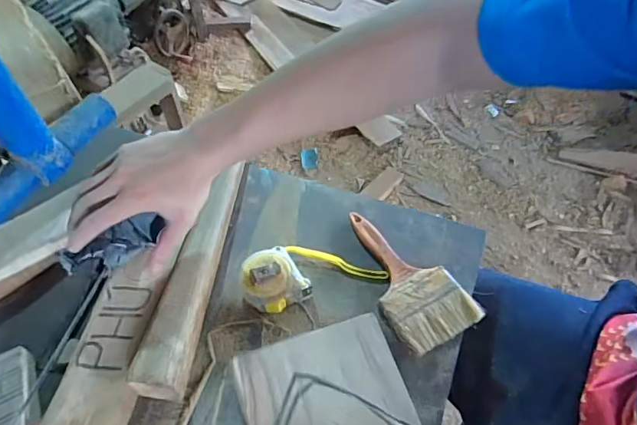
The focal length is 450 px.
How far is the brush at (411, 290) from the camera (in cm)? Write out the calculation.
Edges: (350, 212), (463, 332)
Real span across the line of sight ≈ 18.7 cm
Apparent span = √((463 - 350)² + (332 - 212)²) = 165 px
Distance from the camera = focal length × real span / apparent span = 450 × 18.7 / 165 = 51.0 cm
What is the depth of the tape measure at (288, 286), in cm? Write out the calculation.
Edges: (255, 309), (383, 270)
Real span across the line of sight ≈ 15.2 cm
Apparent span = √((383 - 255)² + (309 - 270)²) = 134 px
Distance from the camera = focal length × real span / apparent span = 450 × 15.2 / 134 = 51.0 cm
